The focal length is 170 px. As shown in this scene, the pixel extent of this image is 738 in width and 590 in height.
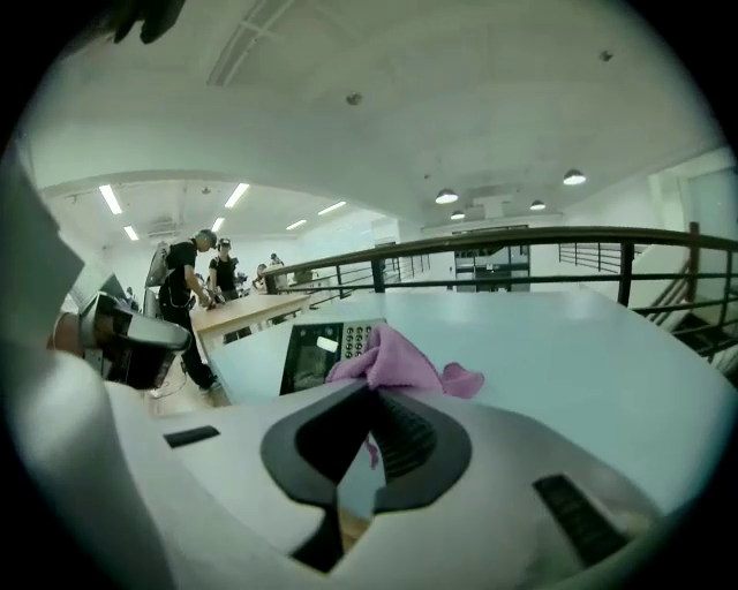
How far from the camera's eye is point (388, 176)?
3.903m

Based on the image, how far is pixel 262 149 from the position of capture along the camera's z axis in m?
1.677

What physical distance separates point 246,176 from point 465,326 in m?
2.638

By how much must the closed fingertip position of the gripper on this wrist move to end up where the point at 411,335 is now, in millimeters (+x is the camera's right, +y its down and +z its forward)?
(114, 64, 324)

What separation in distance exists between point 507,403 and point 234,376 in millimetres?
507

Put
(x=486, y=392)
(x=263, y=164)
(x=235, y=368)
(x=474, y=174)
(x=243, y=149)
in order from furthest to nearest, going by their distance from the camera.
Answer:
(x=474, y=174) → (x=263, y=164) → (x=243, y=149) → (x=235, y=368) → (x=486, y=392)

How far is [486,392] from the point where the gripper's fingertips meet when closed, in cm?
21.9

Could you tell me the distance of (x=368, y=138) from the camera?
2.712 m

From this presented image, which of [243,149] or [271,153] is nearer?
[243,149]

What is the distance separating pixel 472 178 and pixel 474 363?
5.647 meters

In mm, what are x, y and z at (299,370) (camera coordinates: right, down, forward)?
(-100, 114, 225)

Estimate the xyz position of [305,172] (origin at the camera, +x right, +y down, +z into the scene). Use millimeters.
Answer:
(-998, -1833, 2304)

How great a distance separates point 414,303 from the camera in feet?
2.356

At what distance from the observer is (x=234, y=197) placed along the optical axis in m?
3.118

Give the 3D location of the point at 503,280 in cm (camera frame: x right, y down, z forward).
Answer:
(66.7, -4.8, 73.9)

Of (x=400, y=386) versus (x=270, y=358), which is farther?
(x=270, y=358)

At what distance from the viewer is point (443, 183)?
14.204 ft

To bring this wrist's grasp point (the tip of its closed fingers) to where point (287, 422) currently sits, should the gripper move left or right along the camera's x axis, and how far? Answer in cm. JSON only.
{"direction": "left", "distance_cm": 2.5}

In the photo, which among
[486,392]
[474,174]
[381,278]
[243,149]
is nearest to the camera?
[486,392]

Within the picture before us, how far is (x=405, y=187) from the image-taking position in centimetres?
435.4

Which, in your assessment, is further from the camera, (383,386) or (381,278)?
(381,278)

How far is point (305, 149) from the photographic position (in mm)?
2154

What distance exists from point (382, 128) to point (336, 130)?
33.09 inches

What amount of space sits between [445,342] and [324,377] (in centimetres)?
28.0

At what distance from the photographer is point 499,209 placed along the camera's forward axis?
470.3 centimetres

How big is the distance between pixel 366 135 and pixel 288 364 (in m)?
3.861

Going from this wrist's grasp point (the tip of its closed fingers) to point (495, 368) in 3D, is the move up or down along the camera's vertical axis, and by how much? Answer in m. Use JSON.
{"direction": "down", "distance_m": 0.081}
